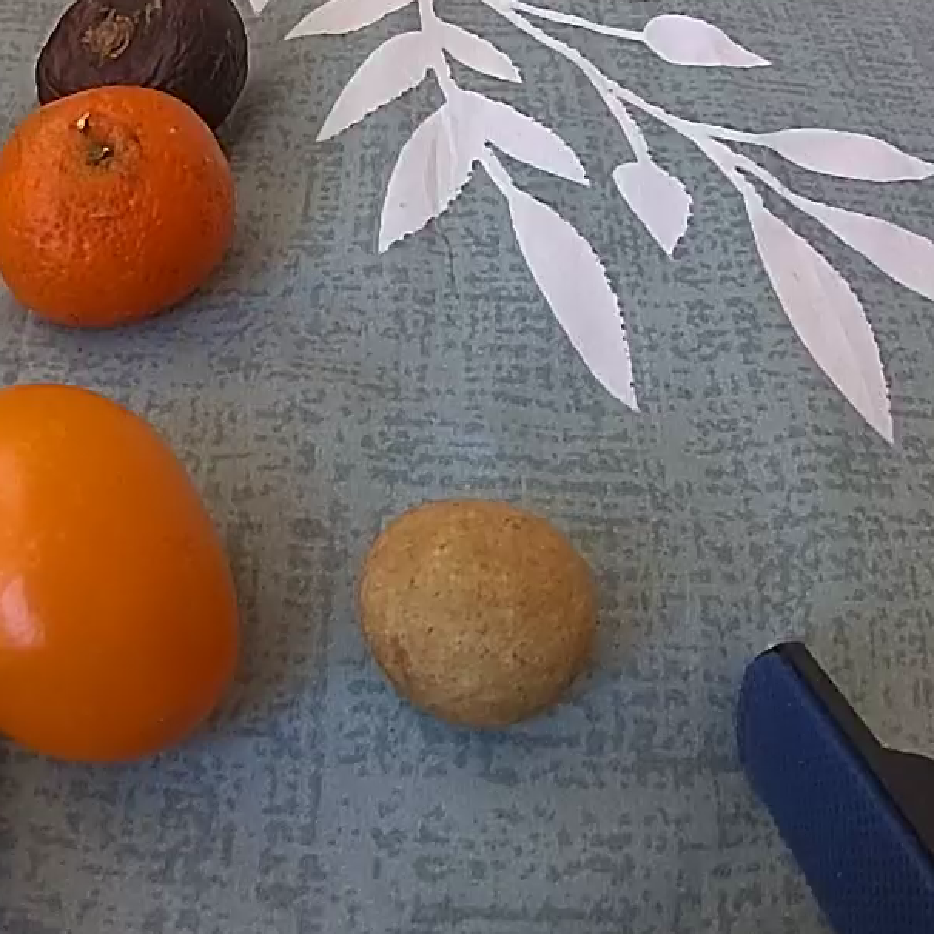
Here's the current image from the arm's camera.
Question: A robot computes the horizontal offset from the orange at x=73, y=581 to the small greenish-brown fruit at x=477, y=601 in image pixels, with x increasing rightward. Is that offset positive or negative?
Answer: positive

Question: Suppose a camera move to centre the orange at x=73, y=581 is too small. Which side of centre will the orange at x=73, y=581 still be on, right or left?
Answer: left

Question: Pulled directly away from the camera, would the orange at x=73, y=581 lead the way ahead of the dark brown fruit at x=150, y=25?
Answer: no

Question: Suppose someone insists the small greenish-brown fruit at x=477, y=601 is not farther from the camera than the dark brown fruit at x=150, y=25. Are they wrong or right?
Answer: right

Question: In photo terms, if a rope tied to the dark brown fruit at x=150, y=25 is pulled rightwards, does the dark brown fruit at x=150, y=25 move away from the centre or toward the centre?
Answer: toward the centre

Question: Along the camera's left-right direction, which way would the dark brown fruit at x=150, y=25 have to move to get farther from the small greenish-brown fruit at x=477, y=601: left or right?
Answer: left

